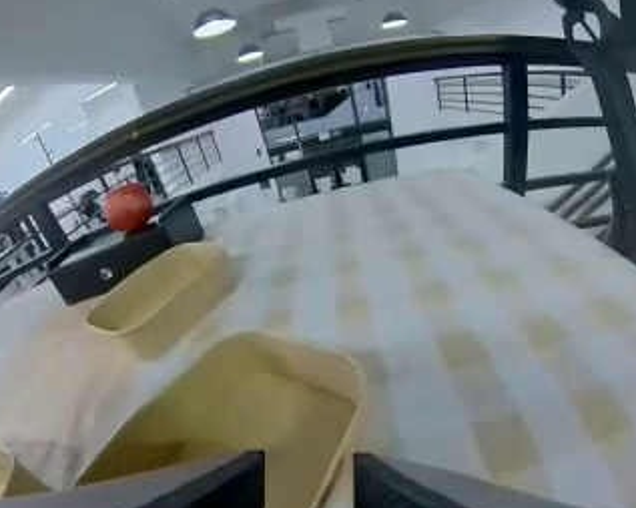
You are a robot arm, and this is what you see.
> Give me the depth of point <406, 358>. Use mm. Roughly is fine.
193 mm
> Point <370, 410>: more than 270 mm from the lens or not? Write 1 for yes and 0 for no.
0
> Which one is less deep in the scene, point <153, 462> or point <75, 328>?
point <153, 462>
